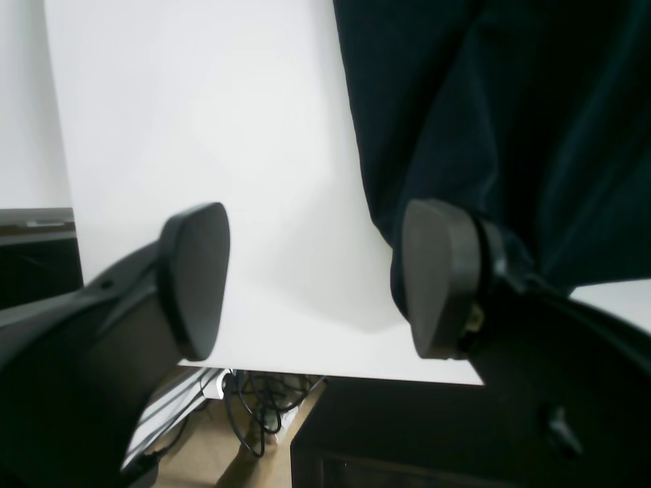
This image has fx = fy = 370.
the surface at (129, 160) depth from viewpoint (inches)	11.2
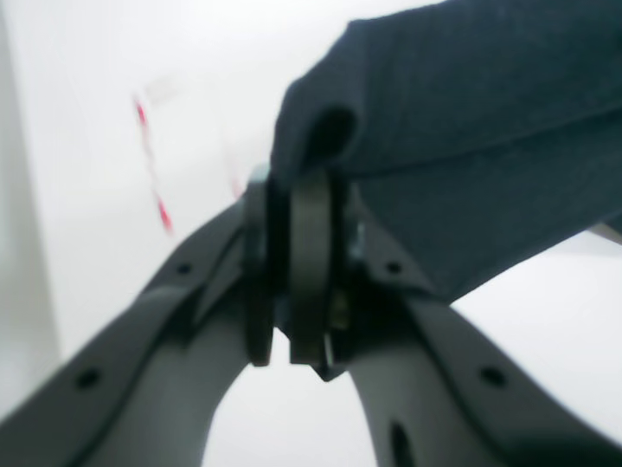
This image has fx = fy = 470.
the surface at (590, 235) depth from viewpoint (inches)	12.1
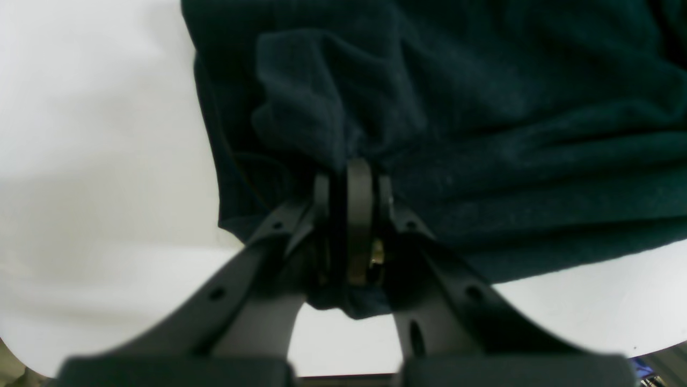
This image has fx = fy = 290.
the surface at (92, 138) depth from viewpoint (inches)	6.7
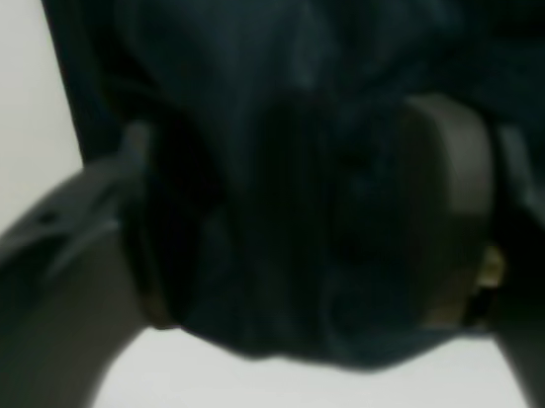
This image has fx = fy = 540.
the surface at (48, 159) depth from viewpoint (inches)	7.1
